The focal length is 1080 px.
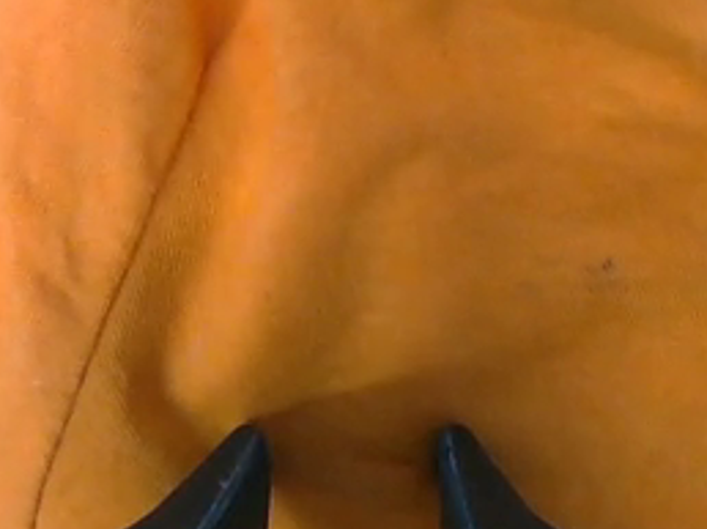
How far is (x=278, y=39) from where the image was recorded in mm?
136

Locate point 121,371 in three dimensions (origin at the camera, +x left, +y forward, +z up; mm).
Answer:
(32, 148, -15)

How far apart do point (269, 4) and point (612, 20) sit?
4.2 centimetres

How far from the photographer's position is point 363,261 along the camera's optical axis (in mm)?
138

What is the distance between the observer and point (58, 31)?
142 mm

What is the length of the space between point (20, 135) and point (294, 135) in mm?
38

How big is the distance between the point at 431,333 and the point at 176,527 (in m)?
0.047

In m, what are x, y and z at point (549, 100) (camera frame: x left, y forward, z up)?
(-0.024, 0.134, 0.020)

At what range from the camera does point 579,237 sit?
135 mm

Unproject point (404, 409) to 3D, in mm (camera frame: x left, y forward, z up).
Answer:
(-7, 144, -20)

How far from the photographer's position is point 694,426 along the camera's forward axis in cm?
13.5

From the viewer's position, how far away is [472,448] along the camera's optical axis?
0.134 m

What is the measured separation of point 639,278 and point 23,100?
84 millimetres

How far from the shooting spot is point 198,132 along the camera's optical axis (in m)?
0.144

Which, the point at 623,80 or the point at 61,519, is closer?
the point at 623,80

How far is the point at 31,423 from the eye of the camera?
0.497 feet

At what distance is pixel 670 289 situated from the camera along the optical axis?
0.439ft
